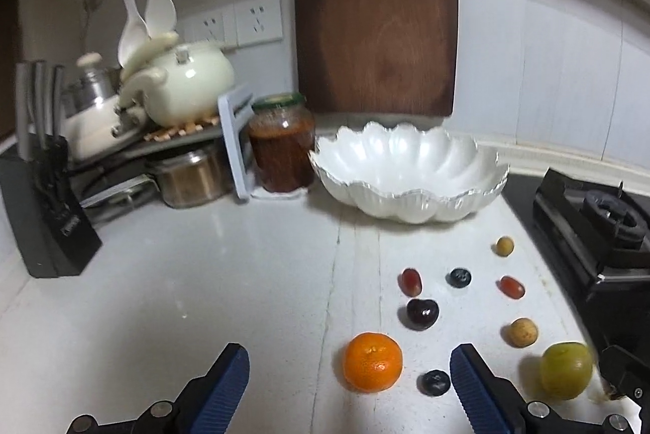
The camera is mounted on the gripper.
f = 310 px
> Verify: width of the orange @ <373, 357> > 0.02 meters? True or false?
true
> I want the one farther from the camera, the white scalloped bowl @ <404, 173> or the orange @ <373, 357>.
the white scalloped bowl
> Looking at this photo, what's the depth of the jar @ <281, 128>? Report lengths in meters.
0.396 meters
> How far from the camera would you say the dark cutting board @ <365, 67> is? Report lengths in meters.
0.436 meters
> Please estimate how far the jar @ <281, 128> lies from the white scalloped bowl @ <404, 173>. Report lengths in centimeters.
21.3 centimeters
